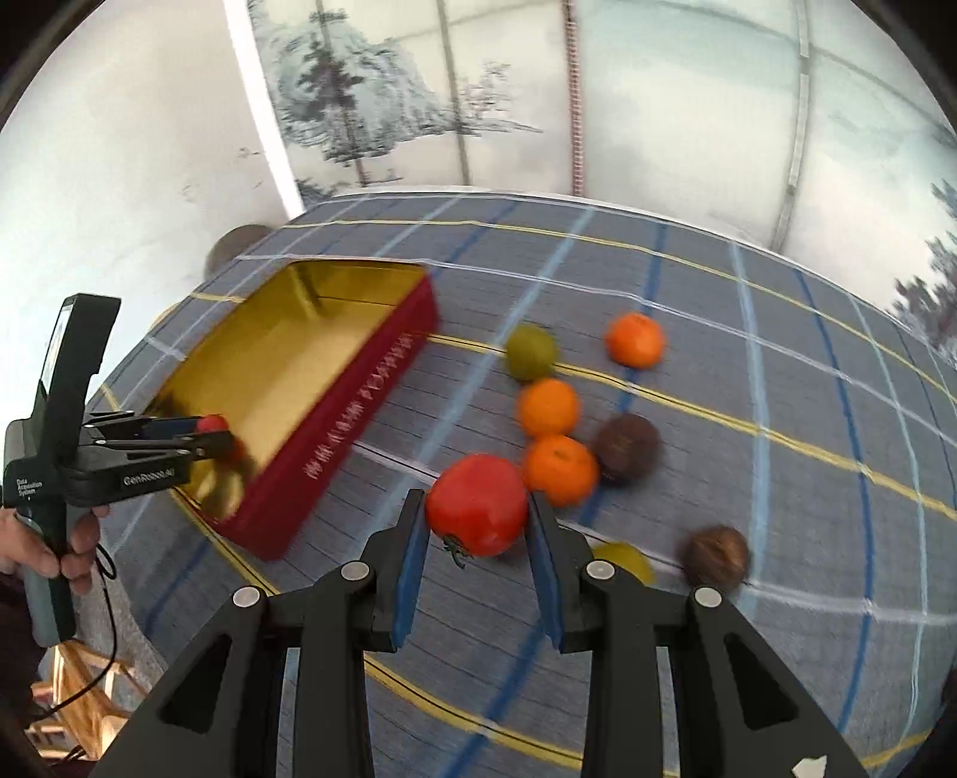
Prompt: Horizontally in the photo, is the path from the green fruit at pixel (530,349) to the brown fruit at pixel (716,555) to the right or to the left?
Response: Right

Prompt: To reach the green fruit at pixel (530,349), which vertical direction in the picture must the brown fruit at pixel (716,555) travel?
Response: Up

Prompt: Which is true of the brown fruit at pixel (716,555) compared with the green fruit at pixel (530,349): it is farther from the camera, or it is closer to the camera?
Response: Closer

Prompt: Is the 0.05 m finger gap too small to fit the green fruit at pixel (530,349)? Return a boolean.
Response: False

